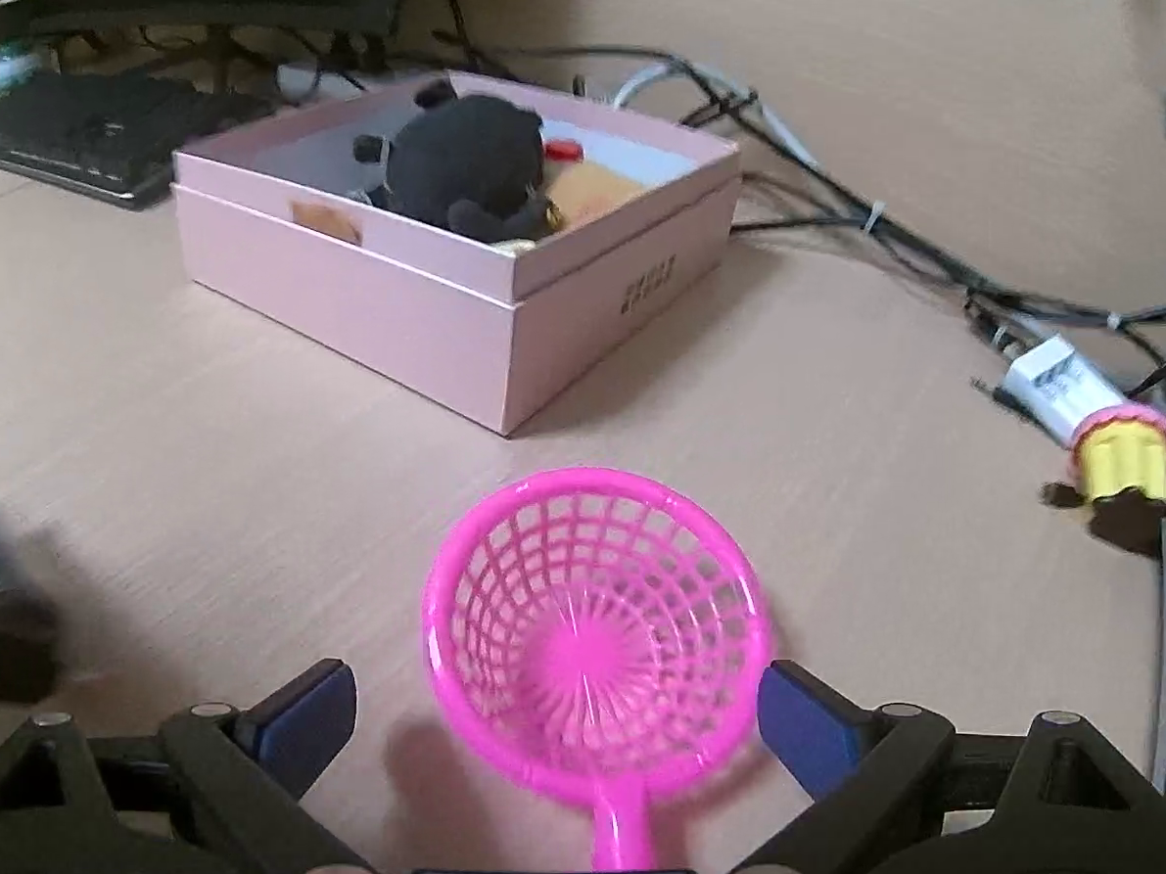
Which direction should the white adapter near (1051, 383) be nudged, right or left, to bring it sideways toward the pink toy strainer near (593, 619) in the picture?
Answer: Left
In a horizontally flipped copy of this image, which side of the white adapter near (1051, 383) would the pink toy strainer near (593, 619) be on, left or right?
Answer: Right
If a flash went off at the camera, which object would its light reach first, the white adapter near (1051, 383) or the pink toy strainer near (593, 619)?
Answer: The pink toy strainer
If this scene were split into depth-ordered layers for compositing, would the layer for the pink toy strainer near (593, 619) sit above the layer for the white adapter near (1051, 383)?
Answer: Yes
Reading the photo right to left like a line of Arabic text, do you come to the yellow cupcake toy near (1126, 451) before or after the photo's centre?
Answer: Before
